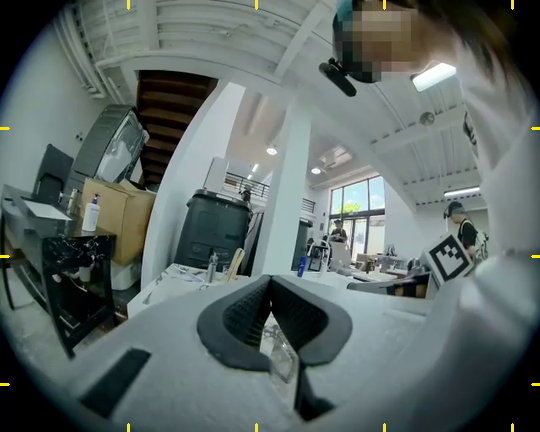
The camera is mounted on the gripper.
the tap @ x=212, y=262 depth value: 0.620 m
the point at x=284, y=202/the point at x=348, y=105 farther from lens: the point at x=348, y=105
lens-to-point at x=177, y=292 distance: 0.459 m
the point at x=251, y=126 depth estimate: 5.470 m
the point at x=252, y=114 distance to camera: 4.866 m
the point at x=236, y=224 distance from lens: 1.076 m
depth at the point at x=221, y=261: 0.987 m
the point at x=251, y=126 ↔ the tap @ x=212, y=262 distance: 6.668 m
